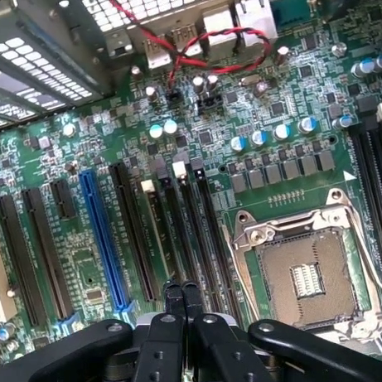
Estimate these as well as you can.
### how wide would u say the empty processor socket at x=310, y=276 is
approximately 4.8 cm

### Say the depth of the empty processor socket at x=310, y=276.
approximately 20.0 cm

